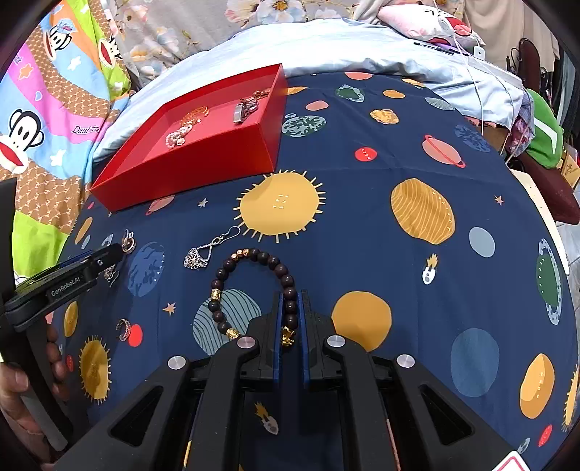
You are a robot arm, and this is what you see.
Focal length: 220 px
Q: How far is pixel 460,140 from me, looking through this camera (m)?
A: Pixel 460,140 is at a depth of 0.173 meters.
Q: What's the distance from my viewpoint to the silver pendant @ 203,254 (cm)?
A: The distance between the lens and the silver pendant @ 203,254 is 16.1 centimeters.
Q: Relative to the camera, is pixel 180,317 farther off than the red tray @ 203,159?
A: no
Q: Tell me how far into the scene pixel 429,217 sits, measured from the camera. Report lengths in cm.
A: Seen from the camera, pixel 429,217 lies at a depth of 13.6 centimeters.
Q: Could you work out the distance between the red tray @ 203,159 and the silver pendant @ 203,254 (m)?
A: The actual distance between the red tray @ 203,159 and the silver pendant @ 203,254 is close to 0.081 meters.
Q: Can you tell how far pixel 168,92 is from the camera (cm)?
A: The distance between the lens and pixel 168,92 is 42.2 centimeters.
